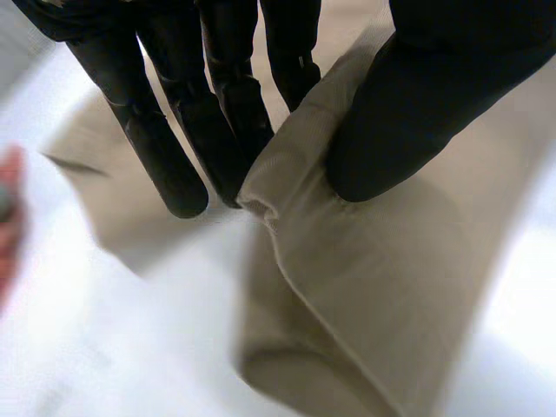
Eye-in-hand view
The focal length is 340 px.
<question>Which one is more in the foreground, point (63,50) or point (177,357)?
[1] point (63,50)
[2] point (177,357)</question>
<answer>[2] point (177,357)</answer>
<question>From this vantage point, how far off is point (38,293)?
[1] 311 mm
[2] 214 mm
[3] 451 mm</question>
<answer>[1] 311 mm</answer>
<question>distance camera point (46,212)
[1] 138 mm
[2] 226 mm
[3] 370 mm</question>
<answer>[3] 370 mm</answer>
<question>Next, the distance between point (12,276) and point (177,357).
[1] 59 mm
[2] 114 mm
[3] 223 mm
[4] 30 mm</question>
<answer>[3] 223 mm</answer>
<question>What's the depth of point (163,214) in this frame?
[1] 193 mm
[2] 295 mm
[3] 126 mm
[4] 83 mm</question>
<answer>[2] 295 mm</answer>
<question>What distance is point (12,276) from the camera at?
[1] 333 mm
[2] 468 mm</question>
<answer>[1] 333 mm</answer>
<question>Report the depth value at point (130,171).
[1] 596 mm
[2] 343 mm</question>
<answer>[2] 343 mm</answer>
